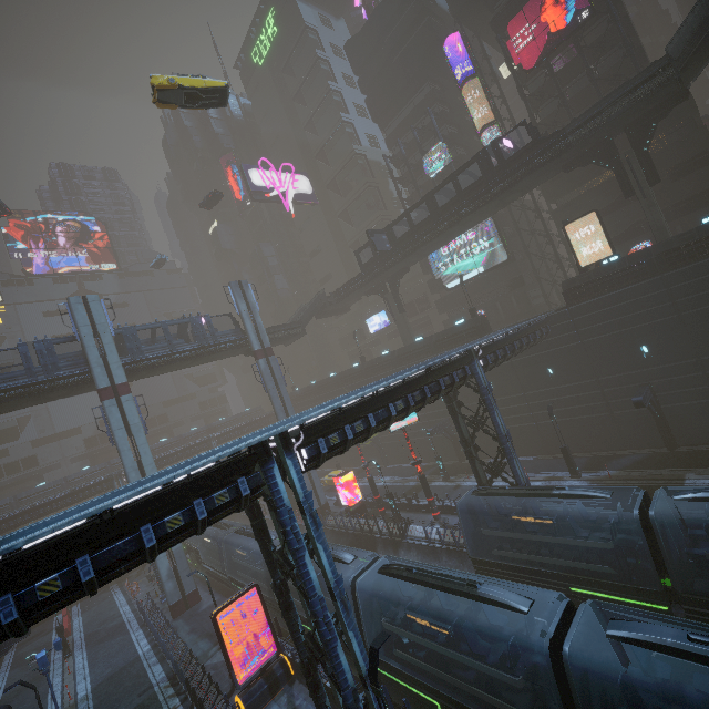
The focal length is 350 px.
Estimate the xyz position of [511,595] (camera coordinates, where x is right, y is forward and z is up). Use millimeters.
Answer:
(4653, 10523, -7153)

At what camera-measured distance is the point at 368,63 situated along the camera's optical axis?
49.2m

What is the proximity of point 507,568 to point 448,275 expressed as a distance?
36.6m

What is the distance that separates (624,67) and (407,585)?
145 ft

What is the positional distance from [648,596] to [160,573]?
3118 cm

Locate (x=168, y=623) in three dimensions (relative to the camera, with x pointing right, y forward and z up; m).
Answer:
(-13.14, 25.11, -19.03)

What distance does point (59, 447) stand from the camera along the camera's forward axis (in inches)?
3019

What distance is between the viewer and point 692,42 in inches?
836

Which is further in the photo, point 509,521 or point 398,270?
point 398,270

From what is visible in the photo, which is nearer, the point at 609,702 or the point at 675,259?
the point at 609,702

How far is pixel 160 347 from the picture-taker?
33531 millimetres

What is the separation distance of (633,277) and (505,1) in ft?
104

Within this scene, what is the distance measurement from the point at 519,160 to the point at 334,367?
5634 cm

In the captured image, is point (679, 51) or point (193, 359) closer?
point (679, 51)

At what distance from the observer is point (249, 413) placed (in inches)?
3083

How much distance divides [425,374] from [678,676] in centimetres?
1399

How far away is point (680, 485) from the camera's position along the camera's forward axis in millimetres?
21016

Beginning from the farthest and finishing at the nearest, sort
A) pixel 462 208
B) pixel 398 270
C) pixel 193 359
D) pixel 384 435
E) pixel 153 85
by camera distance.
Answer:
1. pixel 384 435
2. pixel 398 270
3. pixel 193 359
4. pixel 462 208
5. pixel 153 85

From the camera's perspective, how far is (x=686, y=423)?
24.8 meters

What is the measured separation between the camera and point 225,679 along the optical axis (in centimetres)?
1917

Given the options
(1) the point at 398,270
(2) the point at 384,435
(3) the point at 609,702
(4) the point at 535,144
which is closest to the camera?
(3) the point at 609,702

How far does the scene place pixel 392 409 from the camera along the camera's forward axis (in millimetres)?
15633

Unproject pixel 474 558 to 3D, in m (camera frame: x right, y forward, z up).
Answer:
(6.10, 18.00, -10.38)
